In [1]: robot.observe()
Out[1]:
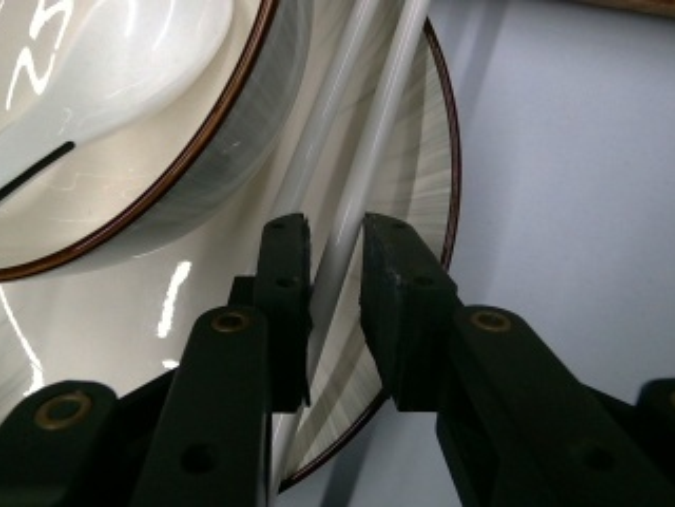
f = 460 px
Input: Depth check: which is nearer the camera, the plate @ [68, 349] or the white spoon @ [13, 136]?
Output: The white spoon.
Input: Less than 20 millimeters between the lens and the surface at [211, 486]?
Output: No.
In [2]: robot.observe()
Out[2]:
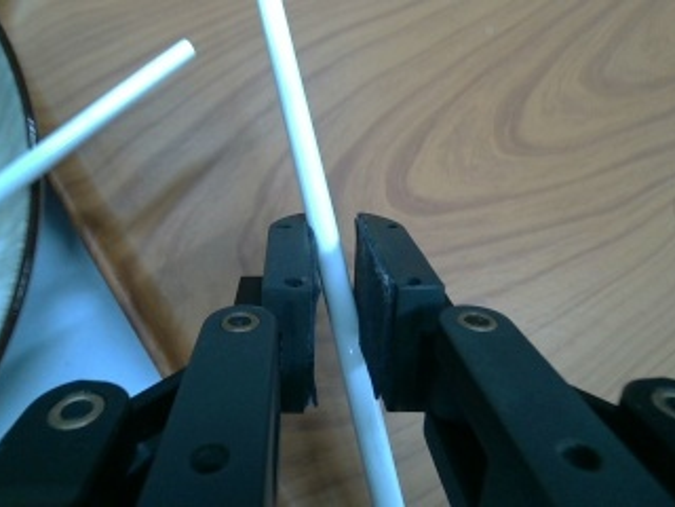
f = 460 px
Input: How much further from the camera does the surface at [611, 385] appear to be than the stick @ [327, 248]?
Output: 46 millimeters.
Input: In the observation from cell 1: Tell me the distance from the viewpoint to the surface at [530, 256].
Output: 130 millimeters.
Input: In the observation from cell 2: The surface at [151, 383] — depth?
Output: 112 millimeters.
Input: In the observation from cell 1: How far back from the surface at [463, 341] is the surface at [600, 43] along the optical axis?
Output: 56 millimeters.
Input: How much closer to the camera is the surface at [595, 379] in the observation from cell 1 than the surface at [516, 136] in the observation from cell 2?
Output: 31 millimeters.
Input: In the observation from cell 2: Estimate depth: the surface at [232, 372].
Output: 62 millimeters.
